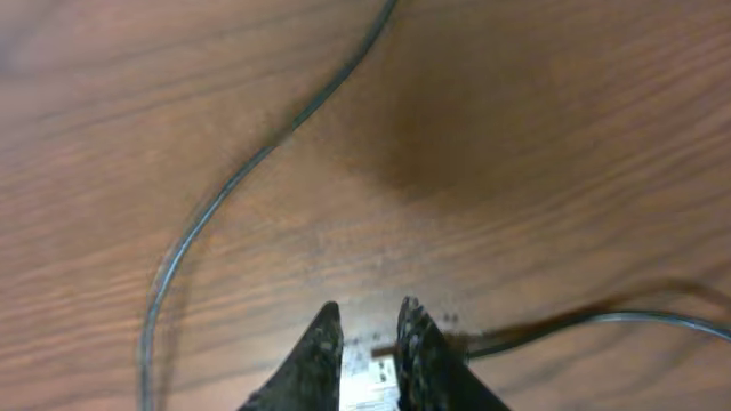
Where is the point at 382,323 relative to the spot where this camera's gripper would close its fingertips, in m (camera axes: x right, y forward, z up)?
(0.010, 0.085, -0.023)

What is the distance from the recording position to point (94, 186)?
0.20 m

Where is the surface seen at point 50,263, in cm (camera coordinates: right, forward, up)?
(-17.5, 20.6, -3.3)

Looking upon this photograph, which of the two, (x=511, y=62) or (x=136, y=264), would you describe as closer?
(x=511, y=62)

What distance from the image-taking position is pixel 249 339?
0.19 metres

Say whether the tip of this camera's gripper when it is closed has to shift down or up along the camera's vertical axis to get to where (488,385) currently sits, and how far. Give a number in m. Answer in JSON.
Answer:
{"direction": "down", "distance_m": 0.050}

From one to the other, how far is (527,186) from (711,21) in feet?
0.35

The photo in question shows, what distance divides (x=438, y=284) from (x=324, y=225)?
6.2 centimetres

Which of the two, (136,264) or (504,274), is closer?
(504,274)

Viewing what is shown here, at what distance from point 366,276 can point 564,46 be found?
0.14m

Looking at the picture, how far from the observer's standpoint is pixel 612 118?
167 millimetres

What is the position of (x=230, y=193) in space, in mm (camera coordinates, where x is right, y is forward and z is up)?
(-68, 192, 5)

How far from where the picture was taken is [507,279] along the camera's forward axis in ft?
0.56

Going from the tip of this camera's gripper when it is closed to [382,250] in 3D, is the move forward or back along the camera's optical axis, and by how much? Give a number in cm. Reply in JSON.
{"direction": "forward", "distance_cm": 8.6}

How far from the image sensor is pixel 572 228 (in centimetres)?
16.8

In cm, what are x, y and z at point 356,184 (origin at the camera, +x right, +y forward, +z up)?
(-0.3, 18.3, 1.0)

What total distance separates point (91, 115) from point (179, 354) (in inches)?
5.50

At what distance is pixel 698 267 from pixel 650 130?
0.06m

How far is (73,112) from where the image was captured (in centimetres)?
20.5

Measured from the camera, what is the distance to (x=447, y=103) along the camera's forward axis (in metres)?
0.18

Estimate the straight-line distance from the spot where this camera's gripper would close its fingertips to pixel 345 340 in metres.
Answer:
0.09

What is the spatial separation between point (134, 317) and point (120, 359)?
0.95 inches

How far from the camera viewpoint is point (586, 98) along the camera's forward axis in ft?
0.55

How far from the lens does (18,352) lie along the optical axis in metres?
0.21
